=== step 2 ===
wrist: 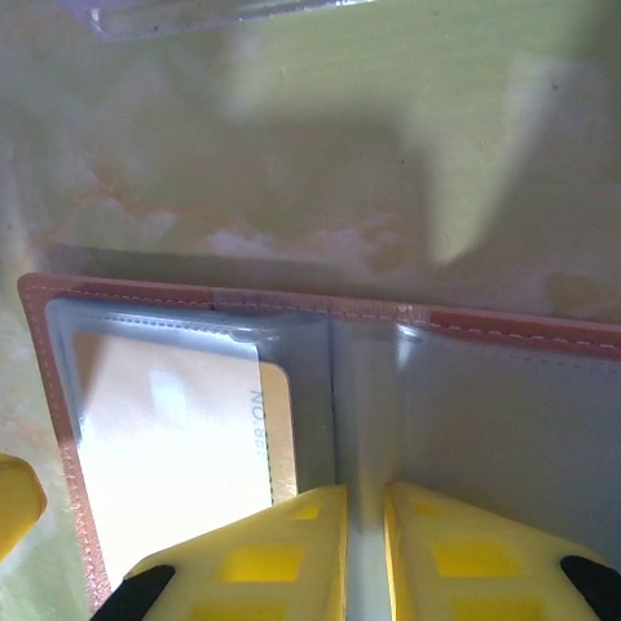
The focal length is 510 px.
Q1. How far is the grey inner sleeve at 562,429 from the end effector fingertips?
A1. Approx. 3.9cm

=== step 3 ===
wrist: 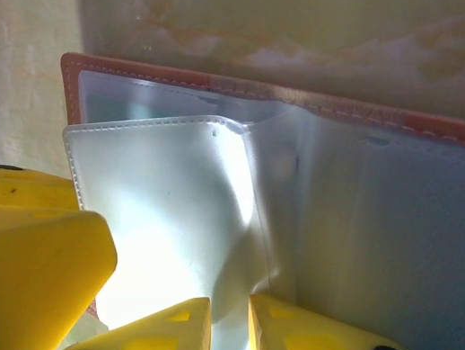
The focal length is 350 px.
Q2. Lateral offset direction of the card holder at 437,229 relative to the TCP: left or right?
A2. Right

